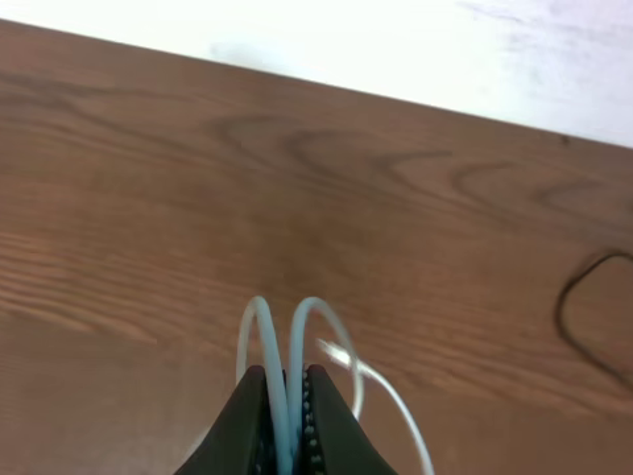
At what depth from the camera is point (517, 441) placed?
0.423 metres

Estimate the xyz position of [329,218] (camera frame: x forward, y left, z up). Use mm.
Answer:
(478, -13, 21)

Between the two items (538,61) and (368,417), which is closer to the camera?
(368,417)

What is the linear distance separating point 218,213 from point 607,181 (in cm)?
49.4

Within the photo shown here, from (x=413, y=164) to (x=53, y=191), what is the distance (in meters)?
0.408

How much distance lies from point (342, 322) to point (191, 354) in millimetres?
150

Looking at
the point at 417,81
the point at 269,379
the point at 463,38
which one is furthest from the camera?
the point at 417,81

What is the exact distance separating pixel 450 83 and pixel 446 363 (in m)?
0.328

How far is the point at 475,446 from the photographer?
413mm

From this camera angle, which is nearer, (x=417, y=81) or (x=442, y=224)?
(x=442, y=224)

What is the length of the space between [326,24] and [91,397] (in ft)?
1.461

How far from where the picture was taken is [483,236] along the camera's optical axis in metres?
0.505

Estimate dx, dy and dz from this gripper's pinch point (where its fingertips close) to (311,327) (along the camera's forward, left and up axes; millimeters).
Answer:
(334, -2, -56)

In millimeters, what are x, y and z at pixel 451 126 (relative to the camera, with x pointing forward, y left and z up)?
(562, -172, 143)

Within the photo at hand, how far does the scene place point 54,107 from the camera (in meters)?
0.470

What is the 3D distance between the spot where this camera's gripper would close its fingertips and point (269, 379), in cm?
1.3

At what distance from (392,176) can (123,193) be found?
12.03 inches

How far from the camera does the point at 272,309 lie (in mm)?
428

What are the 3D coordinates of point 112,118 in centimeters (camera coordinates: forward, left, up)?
(47.8, 23.6, 13.8)

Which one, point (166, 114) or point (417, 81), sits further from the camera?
point (417, 81)

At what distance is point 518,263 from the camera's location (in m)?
0.501

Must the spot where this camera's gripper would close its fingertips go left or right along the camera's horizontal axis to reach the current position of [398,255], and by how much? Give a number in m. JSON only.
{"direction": "right", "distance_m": 0.097}

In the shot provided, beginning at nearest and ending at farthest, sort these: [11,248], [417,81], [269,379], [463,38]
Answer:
[269,379]
[11,248]
[463,38]
[417,81]

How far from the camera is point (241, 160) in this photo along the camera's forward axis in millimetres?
487

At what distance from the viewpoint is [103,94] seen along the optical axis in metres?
0.488

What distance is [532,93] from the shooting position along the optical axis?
1.748 feet

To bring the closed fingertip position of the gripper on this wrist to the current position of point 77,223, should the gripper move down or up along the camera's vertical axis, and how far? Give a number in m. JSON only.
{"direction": "up", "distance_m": 0.048}
